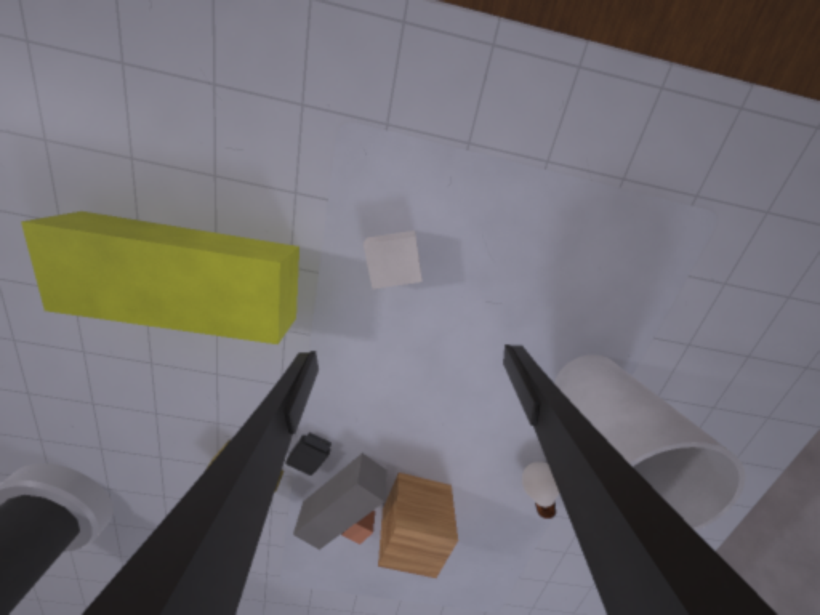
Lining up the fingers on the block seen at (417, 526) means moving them 6 mm right and 195 mm down.
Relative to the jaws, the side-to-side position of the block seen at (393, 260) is 9 mm left.
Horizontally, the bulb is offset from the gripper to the right.
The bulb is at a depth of 282 mm.
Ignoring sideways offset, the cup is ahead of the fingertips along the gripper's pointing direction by 23 mm.
